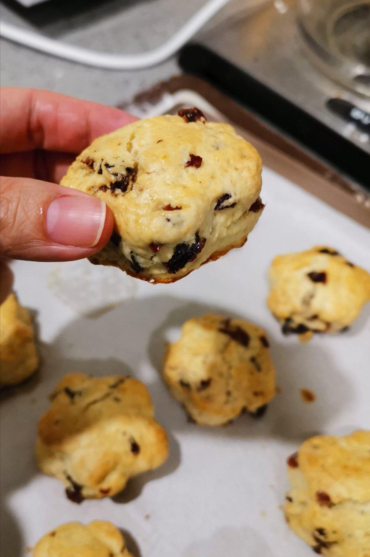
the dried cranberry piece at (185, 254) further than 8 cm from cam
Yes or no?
yes
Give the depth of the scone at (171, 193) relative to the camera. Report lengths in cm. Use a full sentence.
Seen from the camera, the scone at (171, 193) lies at a depth of 13.8 cm.
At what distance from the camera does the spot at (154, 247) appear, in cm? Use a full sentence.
The distance between the lens and the spot at (154, 247) is 13.8 cm.
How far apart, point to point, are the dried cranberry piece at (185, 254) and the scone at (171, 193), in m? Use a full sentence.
The dried cranberry piece at (185, 254) and the scone at (171, 193) sit about 0.014 m from each other.
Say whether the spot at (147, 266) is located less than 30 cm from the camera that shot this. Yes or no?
yes
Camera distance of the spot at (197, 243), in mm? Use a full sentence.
The spot at (197, 243) sits 140 mm from the camera.
